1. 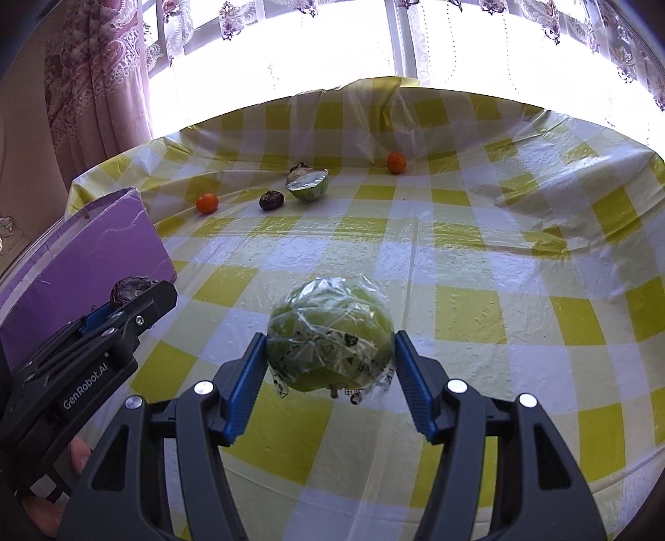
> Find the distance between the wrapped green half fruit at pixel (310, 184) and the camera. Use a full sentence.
The wrapped green half fruit at pixel (310, 184) is at a depth of 0.343 metres.
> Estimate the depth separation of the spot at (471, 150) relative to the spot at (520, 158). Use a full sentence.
Along the optical axis, the spot at (471, 150) lies beyond the spot at (520, 158) by 0.081 metres.
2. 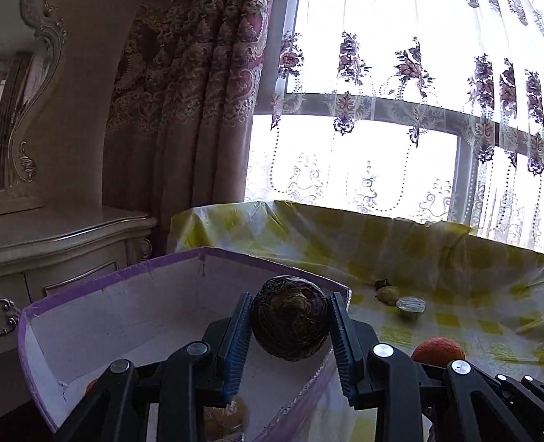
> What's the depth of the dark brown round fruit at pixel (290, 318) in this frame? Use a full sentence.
From where the picture was taken, the dark brown round fruit at pixel (290, 318) is about 0.103 metres away.
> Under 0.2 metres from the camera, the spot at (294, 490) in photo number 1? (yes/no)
Yes.
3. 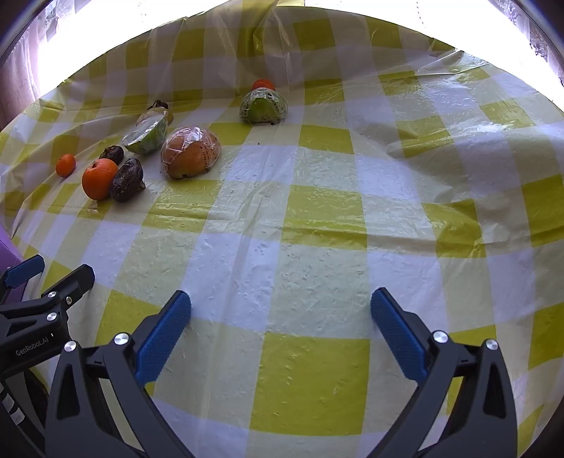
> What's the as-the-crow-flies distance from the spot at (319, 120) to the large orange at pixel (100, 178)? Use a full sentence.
distance from the spot at (319, 120) to the large orange at pixel (100, 178) is roughly 0.257 metres
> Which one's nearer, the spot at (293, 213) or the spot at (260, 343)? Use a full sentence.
Comparing the spot at (293, 213) and the spot at (260, 343), the smaller distance from the camera belongs to the spot at (260, 343).
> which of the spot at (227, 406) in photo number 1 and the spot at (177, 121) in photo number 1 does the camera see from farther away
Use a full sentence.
Between the spot at (227, 406) in photo number 1 and the spot at (177, 121) in photo number 1, the object deeper in the scene is the spot at (177, 121) in photo number 1.
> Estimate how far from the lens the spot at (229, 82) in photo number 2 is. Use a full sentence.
Along the camera's viewing axis, the spot at (229, 82) in photo number 2 is 0.559 metres out.
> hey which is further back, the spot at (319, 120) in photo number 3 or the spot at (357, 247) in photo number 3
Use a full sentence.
Comparing the spot at (357, 247) in photo number 3 and the spot at (319, 120) in photo number 3, the more distant object is the spot at (319, 120) in photo number 3.
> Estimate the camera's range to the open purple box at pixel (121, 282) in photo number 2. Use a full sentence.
The distance between the lens and the open purple box at pixel (121, 282) in photo number 2 is 0.289 metres.
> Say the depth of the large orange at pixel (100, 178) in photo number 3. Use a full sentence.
The large orange at pixel (100, 178) in photo number 3 appears at a camera distance of 0.155 metres.
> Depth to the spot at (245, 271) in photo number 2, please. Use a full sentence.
Along the camera's viewing axis, the spot at (245, 271) in photo number 2 is 0.387 metres out.
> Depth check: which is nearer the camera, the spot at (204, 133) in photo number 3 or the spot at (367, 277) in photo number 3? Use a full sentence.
From the camera's viewpoint, the closer of the spot at (204, 133) in photo number 3 and the spot at (367, 277) in photo number 3 is the spot at (367, 277) in photo number 3.
